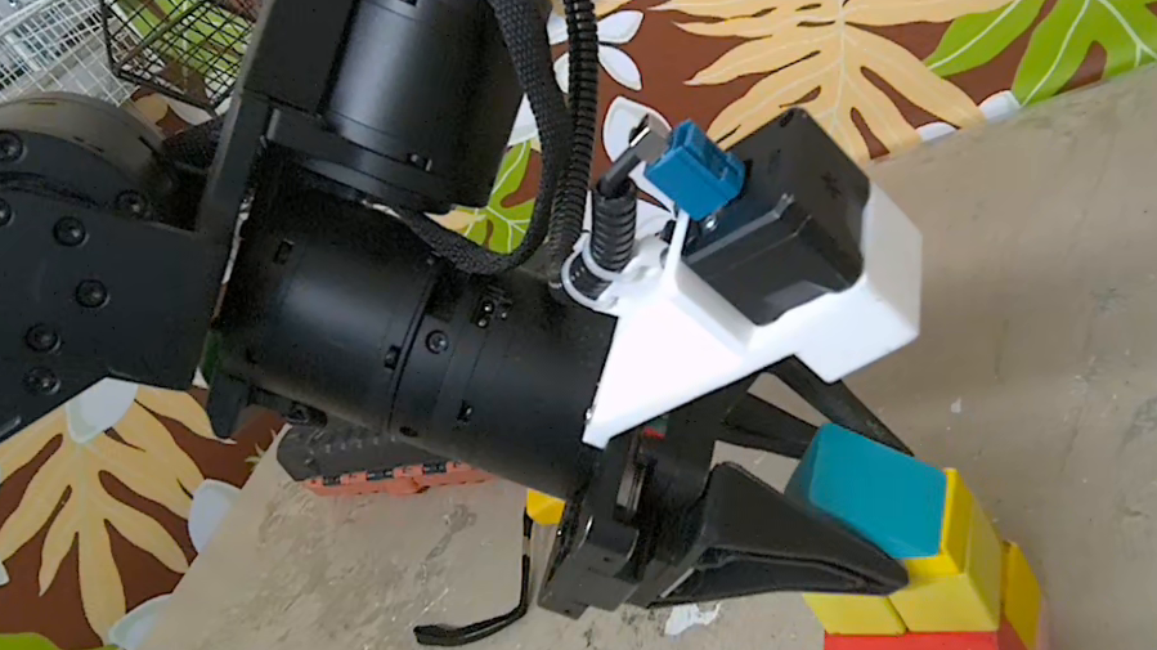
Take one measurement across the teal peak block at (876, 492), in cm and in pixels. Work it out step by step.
Actual size ~ 4.5 cm
Edge pixels: (803, 456), (943, 525)
Size in the image = sqrt((943 - 803)**2 + (525 - 456)**2) = 156 px
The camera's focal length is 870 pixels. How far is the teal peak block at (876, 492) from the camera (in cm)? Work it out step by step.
Distance = focal length * actual size / size in the image = 870 * 4.5 / 156 = 25.1 cm
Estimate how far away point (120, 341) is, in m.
0.198
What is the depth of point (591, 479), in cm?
24.0
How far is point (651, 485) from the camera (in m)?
0.230
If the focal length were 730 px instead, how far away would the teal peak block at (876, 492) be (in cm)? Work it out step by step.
Distance = focal length * actual size / size in the image = 730 * 4.5 / 156 = 21.1 cm
